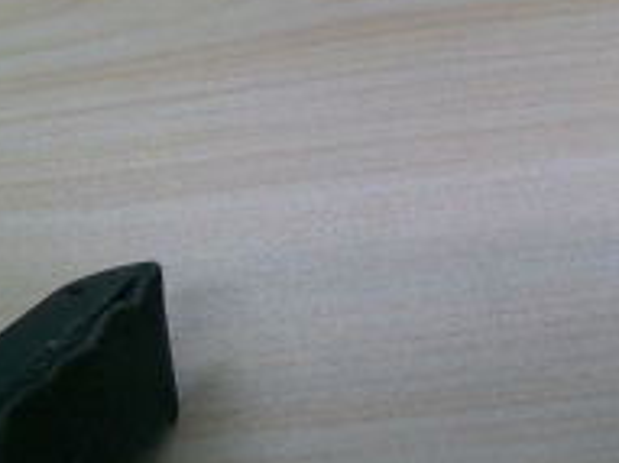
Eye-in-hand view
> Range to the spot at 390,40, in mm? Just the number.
134
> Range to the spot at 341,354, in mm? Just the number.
106
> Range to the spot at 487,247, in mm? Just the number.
111
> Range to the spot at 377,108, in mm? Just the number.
127
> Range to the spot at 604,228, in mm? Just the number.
109
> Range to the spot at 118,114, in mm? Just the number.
134
